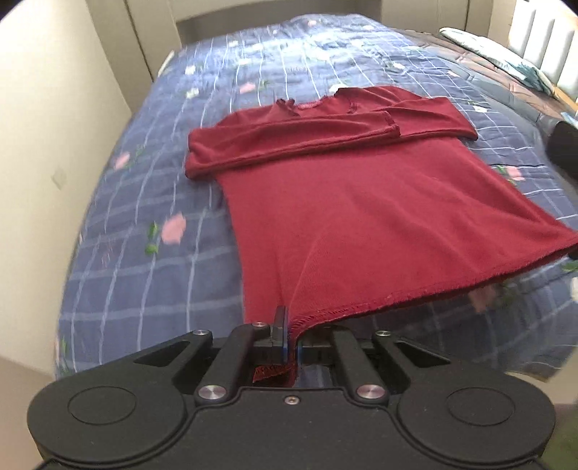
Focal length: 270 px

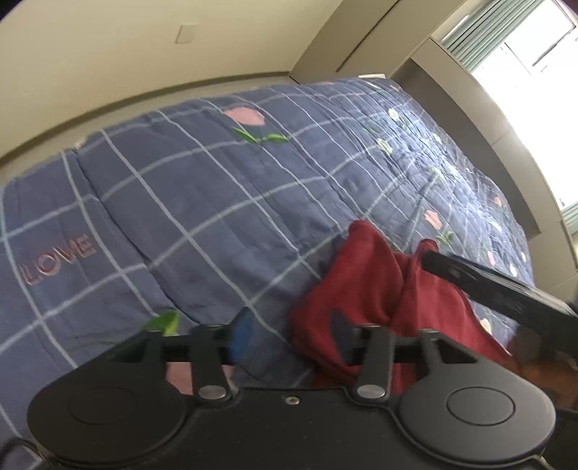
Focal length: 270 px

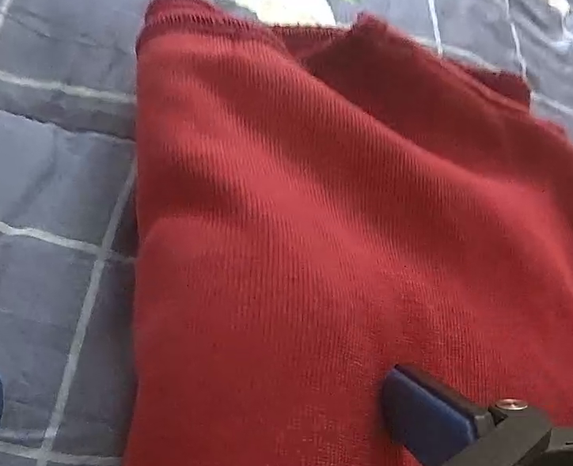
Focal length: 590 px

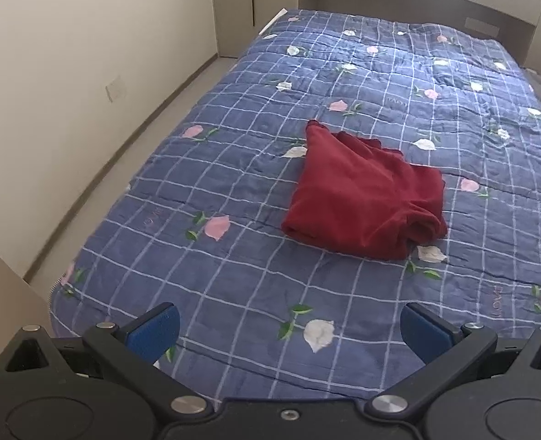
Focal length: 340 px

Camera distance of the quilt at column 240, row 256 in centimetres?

51.3 cm

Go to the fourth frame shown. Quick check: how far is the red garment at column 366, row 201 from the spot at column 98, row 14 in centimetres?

127.2 cm

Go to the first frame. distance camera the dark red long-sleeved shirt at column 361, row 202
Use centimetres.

29.6 cm

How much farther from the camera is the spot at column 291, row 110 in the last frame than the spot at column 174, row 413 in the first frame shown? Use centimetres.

70.9 cm

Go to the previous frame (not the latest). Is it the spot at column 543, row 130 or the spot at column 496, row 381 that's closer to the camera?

The spot at column 496, row 381

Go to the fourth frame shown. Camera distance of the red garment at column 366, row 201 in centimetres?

51.7 cm

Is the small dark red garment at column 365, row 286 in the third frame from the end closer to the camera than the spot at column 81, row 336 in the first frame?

Yes

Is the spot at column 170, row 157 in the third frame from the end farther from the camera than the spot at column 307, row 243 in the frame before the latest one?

Yes

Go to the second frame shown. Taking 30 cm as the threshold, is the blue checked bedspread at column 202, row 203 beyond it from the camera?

No

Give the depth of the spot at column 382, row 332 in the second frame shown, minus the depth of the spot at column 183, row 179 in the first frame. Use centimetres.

-31.3 cm

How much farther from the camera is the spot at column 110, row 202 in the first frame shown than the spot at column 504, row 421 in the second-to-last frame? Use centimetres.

30.3 cm

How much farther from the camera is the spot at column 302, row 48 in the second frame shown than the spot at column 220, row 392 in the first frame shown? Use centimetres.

129.9 cm

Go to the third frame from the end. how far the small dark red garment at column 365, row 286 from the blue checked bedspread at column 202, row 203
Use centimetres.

14.7 cm

